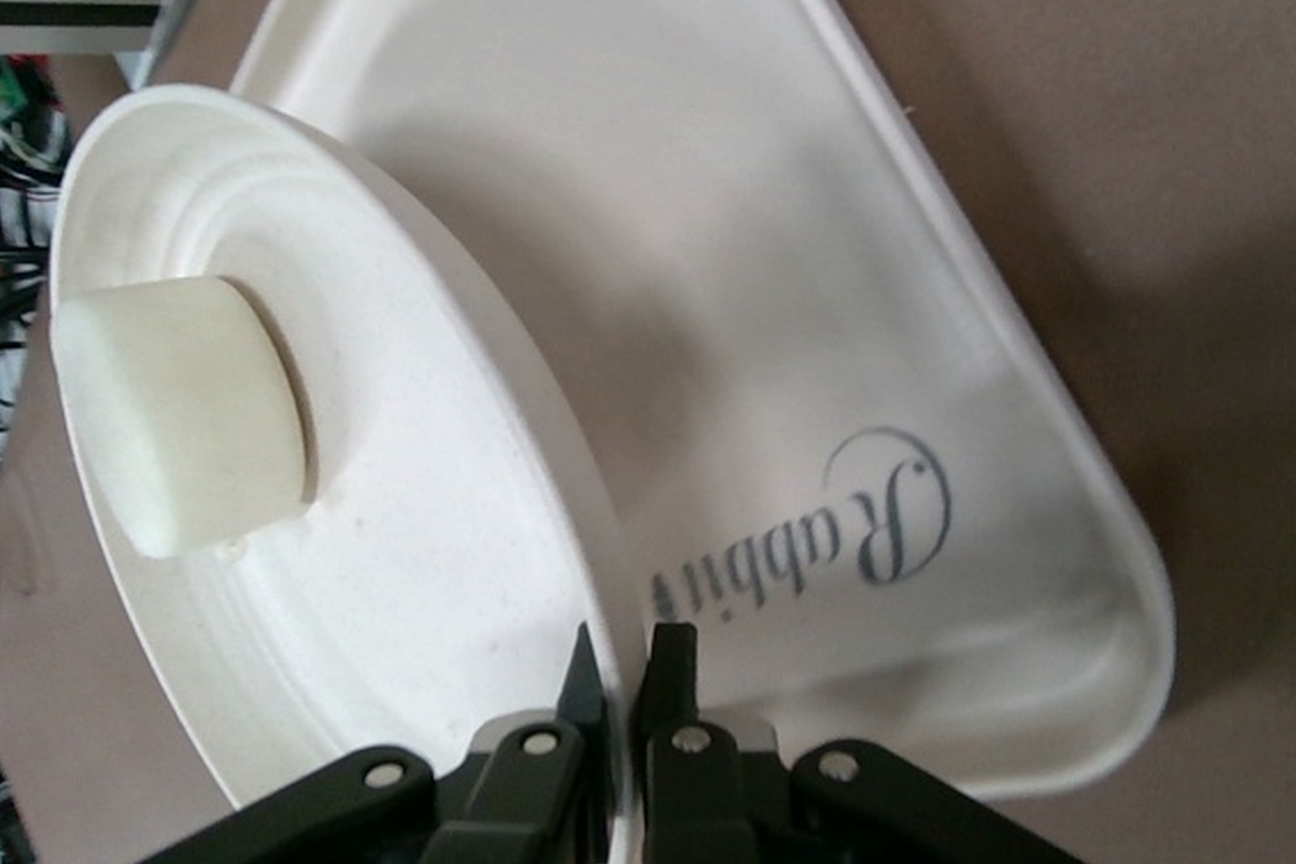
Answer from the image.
Please report the distance between the lens and the plate. (in mm) Tell me briefly. Answer: Depth: 214 mm.
Is the bun small enough across to fit a 20 mm opening? Answer: nope
Which is at less depth: the tray or the bun? Tell me briefly. Answer: The tray, by the look of it.
How much is the distance from the plate seen at column 416, row 551 to the tray seen at column 875, row 324 in mm? Tell me briefly. Answer: approx 127 mm
